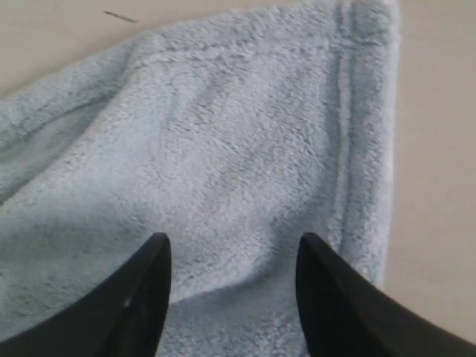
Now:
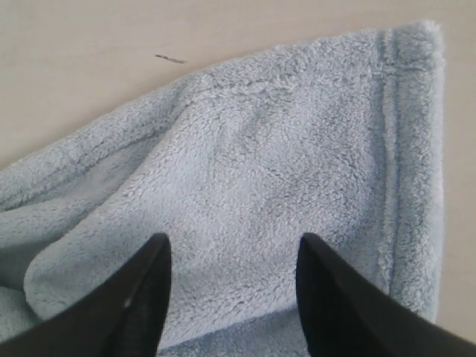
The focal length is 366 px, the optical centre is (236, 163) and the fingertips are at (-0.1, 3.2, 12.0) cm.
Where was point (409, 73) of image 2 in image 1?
[365, 47]
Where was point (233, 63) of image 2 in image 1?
[188, 25]
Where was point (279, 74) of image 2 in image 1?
[235, 39]
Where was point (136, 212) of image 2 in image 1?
[80, 181]
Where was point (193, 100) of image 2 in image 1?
[143, 62]
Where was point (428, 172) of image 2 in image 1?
[379, 150]
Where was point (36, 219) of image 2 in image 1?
out of view
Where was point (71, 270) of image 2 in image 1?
[9, 240]
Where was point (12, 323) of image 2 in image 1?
out of view
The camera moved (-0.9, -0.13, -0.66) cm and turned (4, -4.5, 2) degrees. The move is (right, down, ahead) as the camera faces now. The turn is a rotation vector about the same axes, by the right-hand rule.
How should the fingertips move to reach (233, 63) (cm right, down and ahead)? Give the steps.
Same point in image 1: (188, 25)
Lens distortion: small
Corrected for the turn = (188, 25) rotated by (-4, 4.5, -2) degrees = (214, 56)
Disparity in x = 214 − 233 = -19 px
Pixels from centre = 214 − 236 = -22 px
Depth = (focal length × move right − pixels from centre × move ahead) ÷ disparity = (366 × (-0.9) − (-22) × (-0.66)) ÷ (-19) = (-329.4 − 14.52) ÷ (-19) = -343.92 ÷ (-19) = 18.1 cm
Right of the camera = (x − centre x) × depth ÷ focal length = (233 − 236) × 18.1 ÷ 366 = -0.1 cm
Down from the camera = (y − centre y) × depth ÷ focal length = (63 − 163) × 18.1 ÷ 366 = -4.9 cm
Offset = (right, down, depth) − fingertips = (-0.1, -4.9, 18.1) − (-0.1, 3.2, 12.0) = (0.0, -8.1, 6.1) cm
Would the fingertips close on that exact spot? no
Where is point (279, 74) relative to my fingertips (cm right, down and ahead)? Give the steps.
Same point in image 1: (235, 39)
Lens distortion: small
Corrected for the turn = (235, 39) rotated by (-4, 4.5, -2) degrees = (260, 66)
Disparity in x = 260 − 279 = -19 px
Pixels from centre = 260 − 236 = 24 px
Depth = (focal length × move right − pixels from centre × move ahead) ÷ disparity = (366 × (-0.9) − 24 × (-0.66)) ÷ (-19) = (-329.4 − (-15.84)) ÷ (-19) = -313.56 ÷ (-19) = 16.5 cm
Right of the camera = (x − centre x) × depth ÷ focal length = (279 − 236) × 16.5 ÷ 366 = 1.9 cm
Down from the camera = (y − centre y) × depth ÷ focal length = (74 − 163) × 16.5 ÷ 366 = -4.0 cm
Offset = (right, down, depth) − fingertips = (1.9, -4.0, 16.5) − (-0.1, 3.2, 12.0) = (2.0, -7.2, 4.5) cm
Would the fingertips close on that exact spot? no
